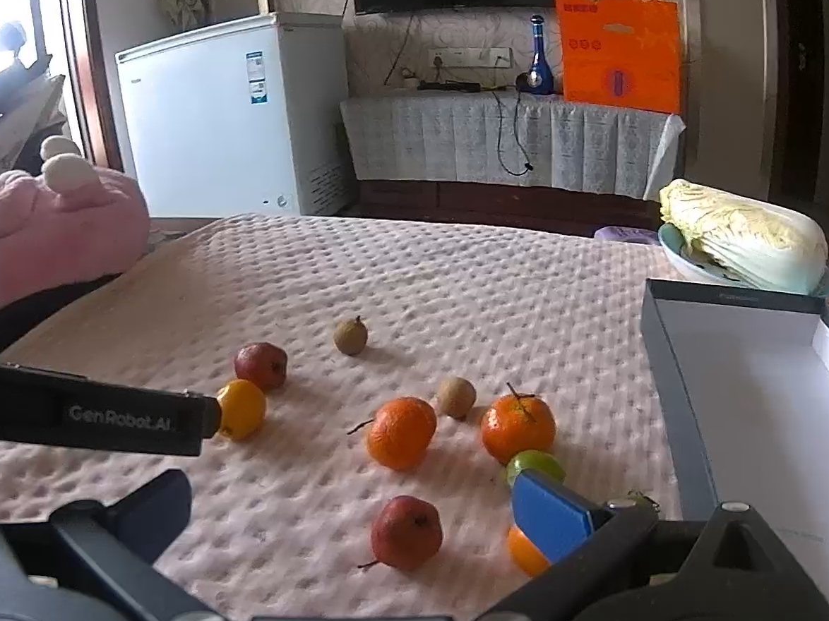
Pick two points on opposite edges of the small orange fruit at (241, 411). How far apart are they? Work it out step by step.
True size ≈ 3.6 cm
Edges: (239, 379), (244, 438)
Apparent size = √((244 - 239)² + (438 - 379)²) = 59 px
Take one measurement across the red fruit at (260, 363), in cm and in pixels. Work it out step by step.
True size ≈ 3.6 cm
Edges: (238, 351), (285, 377)
Apparent size = √((285 - 238)² + (377 - 351)²) = 54 px
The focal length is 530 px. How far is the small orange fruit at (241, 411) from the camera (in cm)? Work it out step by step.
Depth = focal length × true size / apparent size = 530 × 3.6 / 59 = 32.3 cm
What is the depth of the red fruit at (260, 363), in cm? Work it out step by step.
Depth = focal length × true size / apparent size = 530 × 3.6 / 54 = 35.3 cm
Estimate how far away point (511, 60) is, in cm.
183.8
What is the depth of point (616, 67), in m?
1.357
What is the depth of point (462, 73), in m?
1.962
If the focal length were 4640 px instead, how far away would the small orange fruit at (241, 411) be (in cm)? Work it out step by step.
Depth = focal length × true size / apparent size = 4640 × 3.6 / 59 = 283.1 cm
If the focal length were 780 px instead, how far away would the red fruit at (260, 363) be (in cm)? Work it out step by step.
Depth = focal length × true size / apparent size = 780 × 3.6 / 54 = 52.0 cm
